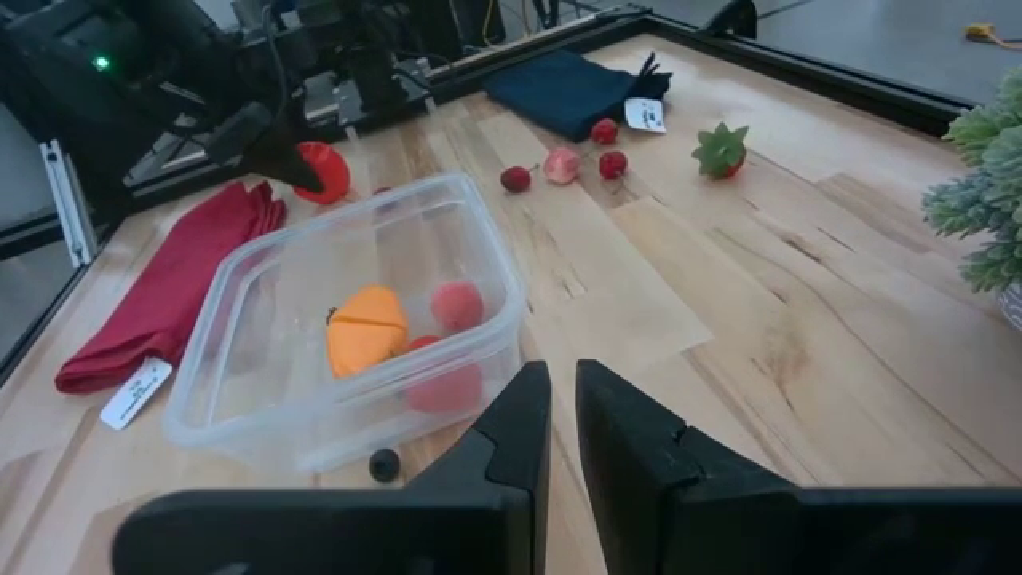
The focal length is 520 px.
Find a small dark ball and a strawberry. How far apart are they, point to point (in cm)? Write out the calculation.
Small dark ball: pixel (385, 462), depth ~ 25.4 cm
Strawberry: pixel (719, 152), depth ~ 37.1 cm
Gap across the image ~ 27.9 cm
Depth gap = 37.1 - 25.4 = 11.7 cm
Distance = sqrt(gap across the image**2 + depth gap**2) = sqrt(27.9**2 + 11.7**2) = 30.3 cm
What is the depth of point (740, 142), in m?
0.368
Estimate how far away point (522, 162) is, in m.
0.492
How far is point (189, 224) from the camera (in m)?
0.529
